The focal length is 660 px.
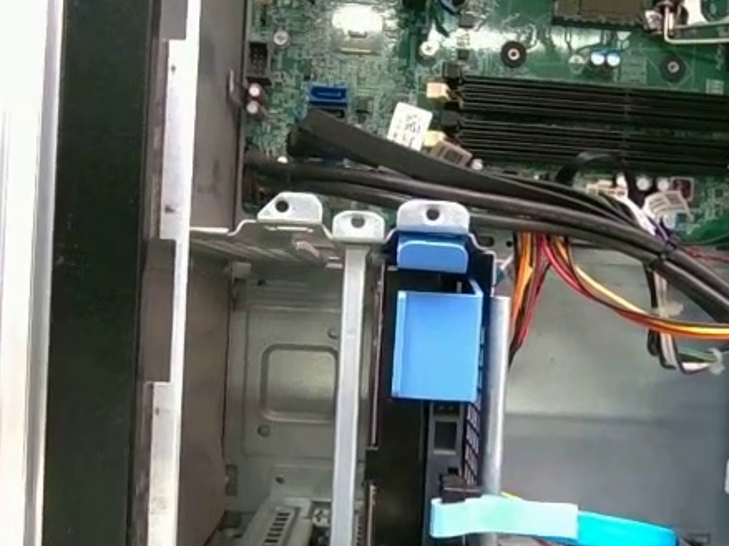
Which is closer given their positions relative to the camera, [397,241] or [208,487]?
[397,241]

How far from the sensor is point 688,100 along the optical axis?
29.6cm

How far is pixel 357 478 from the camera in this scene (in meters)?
0.164

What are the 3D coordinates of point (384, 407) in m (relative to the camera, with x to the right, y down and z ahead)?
(0.005, 0.034, 0.163)

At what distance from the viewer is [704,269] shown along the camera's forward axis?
0.231 m

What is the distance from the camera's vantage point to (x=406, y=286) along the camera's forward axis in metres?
0.163

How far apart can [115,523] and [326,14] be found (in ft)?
0.785

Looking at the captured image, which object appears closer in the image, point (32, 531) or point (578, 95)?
point (578, 95)

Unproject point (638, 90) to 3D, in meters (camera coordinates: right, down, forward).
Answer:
(0.125, -0.084, 0.297)

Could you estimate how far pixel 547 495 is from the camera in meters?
0.311

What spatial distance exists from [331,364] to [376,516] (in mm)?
153

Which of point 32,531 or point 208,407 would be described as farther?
point 32,531

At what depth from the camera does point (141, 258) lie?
144mm

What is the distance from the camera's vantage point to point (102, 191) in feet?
0.474

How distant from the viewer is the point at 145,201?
0.145 metres

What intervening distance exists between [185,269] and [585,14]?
0.237 metres

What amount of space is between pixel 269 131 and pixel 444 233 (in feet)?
0.540
